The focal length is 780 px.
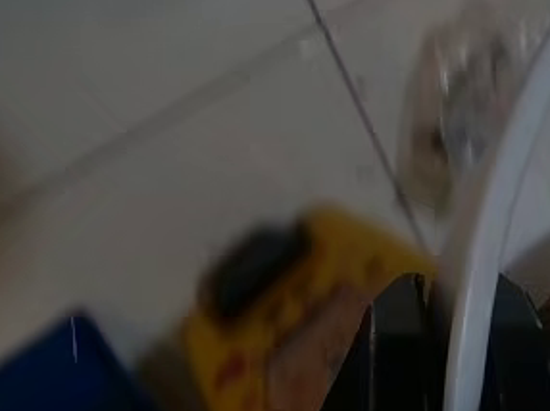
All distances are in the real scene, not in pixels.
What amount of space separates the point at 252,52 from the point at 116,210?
17.0 centimetres

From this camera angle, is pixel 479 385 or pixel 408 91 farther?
pixel 408 91

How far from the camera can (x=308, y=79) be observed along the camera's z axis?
2.222 feet

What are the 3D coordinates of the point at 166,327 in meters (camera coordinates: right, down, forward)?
(-0.090, 0.102, 0.687)

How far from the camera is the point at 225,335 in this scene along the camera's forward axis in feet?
2.074

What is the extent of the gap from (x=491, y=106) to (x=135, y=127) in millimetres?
318

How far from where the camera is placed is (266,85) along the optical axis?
2.186 ft

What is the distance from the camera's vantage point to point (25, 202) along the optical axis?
2.038ft

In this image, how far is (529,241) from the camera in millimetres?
123

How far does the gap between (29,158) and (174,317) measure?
0.179 metres

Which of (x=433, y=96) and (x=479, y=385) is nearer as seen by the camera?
(x=479, y=385)

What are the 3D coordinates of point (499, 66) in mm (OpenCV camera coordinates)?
(210, -131, 706)

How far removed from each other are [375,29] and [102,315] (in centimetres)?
33.6

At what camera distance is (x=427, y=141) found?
2.373ft

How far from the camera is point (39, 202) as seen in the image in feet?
2.049

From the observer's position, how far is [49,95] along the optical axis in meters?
0.608

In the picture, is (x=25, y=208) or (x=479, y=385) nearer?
(x=479, y=385)

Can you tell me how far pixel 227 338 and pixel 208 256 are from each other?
88mm

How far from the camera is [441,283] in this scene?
0.084m

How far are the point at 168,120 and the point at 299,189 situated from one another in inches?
5.26

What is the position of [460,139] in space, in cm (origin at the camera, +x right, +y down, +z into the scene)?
(16.9, -6.1, 69.7)
